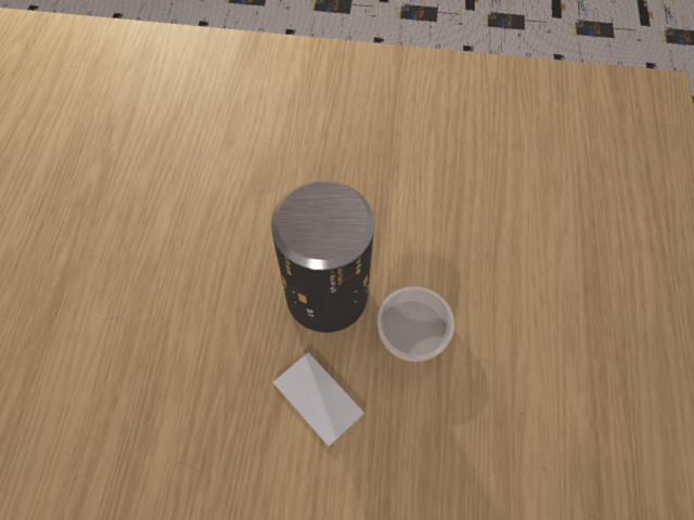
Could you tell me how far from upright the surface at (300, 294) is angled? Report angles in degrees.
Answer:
0 degrees
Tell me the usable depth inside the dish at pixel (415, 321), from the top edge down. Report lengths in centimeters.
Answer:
1.6 centimeters
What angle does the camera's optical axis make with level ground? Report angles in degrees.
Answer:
63 degrees
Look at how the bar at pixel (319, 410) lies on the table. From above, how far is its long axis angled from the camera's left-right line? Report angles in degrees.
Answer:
47 degrees
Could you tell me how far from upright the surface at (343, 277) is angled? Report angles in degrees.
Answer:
0 degrees
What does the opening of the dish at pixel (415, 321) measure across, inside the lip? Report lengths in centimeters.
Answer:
5.3 centimeters
